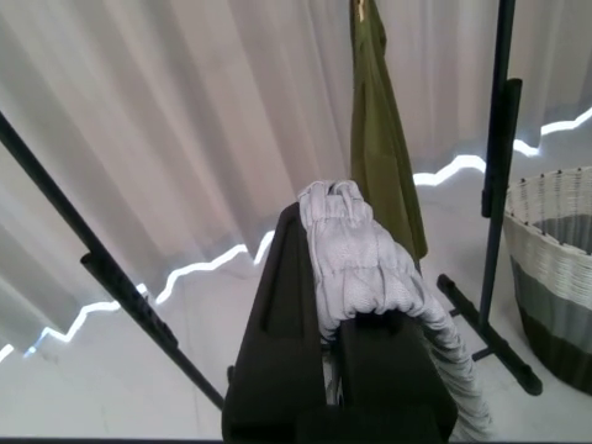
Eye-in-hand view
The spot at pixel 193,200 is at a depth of 1.46 meters.
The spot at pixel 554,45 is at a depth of 1.46 meters.
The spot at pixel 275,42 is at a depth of 1.21 meters.
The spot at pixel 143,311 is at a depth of 0.73 meters.
